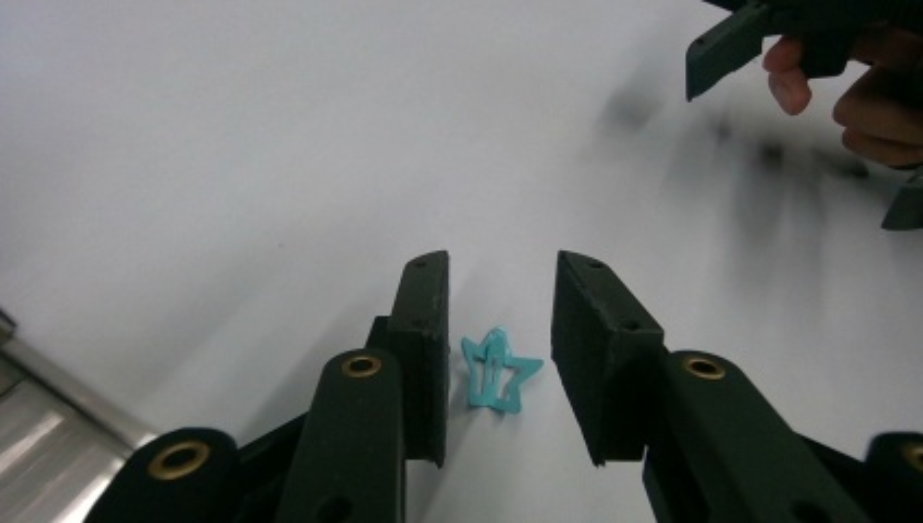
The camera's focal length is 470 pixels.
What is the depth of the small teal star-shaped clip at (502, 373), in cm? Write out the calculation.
Real size ≈ 2.6 cm
Opposite edges: (502, 327), (502, 412)
Size in the image = 412 − 327 = 85 px
Distance = focal length × real size / size in the image = 470 × 2.6 / 85 = 14.4 cm
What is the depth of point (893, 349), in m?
0.184
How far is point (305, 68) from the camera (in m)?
0.218
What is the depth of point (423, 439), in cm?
7.6
